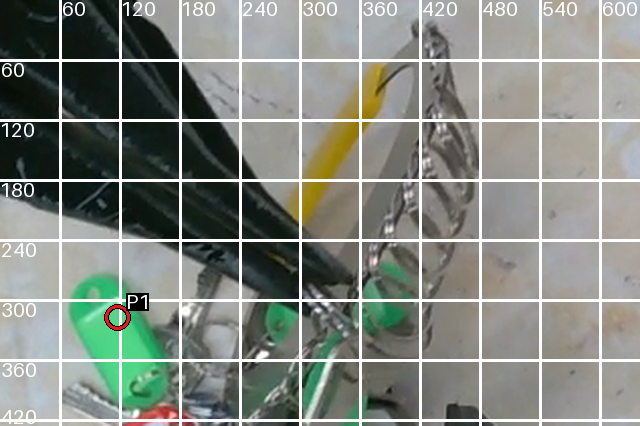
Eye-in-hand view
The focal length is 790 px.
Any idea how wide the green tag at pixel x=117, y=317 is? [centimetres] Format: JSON {"result_cm": 2.2}
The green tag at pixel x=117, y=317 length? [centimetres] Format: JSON {"result_cm": 4.9}
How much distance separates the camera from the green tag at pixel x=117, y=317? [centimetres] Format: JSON {"result_cm": 26.7}
